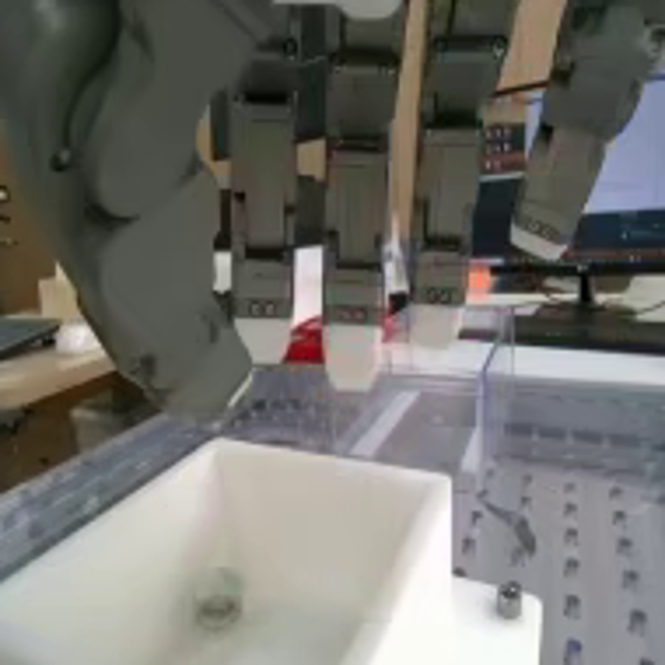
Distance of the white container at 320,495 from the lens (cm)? 18.8
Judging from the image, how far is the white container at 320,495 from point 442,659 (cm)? 6.2
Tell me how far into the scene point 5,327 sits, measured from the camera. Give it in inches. 40.0
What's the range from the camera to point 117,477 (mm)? 346
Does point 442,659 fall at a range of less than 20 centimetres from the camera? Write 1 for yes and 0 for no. 1
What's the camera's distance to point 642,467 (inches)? 12.2
